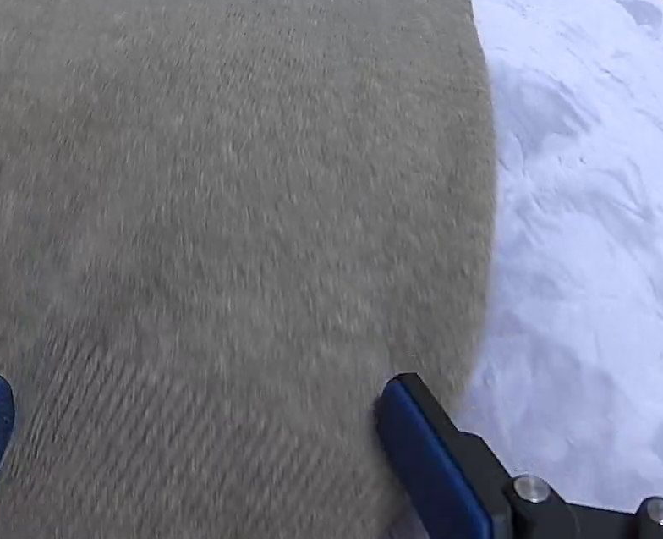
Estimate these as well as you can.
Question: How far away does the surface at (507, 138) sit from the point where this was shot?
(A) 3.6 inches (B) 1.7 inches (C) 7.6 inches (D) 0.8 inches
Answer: (C) 7.6 inches

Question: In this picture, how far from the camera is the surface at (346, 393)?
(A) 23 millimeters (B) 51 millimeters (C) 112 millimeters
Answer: (C) 112 millimeters

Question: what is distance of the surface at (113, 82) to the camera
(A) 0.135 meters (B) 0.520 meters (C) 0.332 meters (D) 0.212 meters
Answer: (A) 0.135 meters

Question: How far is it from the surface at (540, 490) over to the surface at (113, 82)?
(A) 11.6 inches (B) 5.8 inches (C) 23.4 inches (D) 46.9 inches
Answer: (B) 5.8 inches

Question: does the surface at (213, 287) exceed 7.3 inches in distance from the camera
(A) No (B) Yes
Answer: (A) No

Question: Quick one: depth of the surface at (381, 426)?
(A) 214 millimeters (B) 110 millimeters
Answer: (B) 110 millimeters

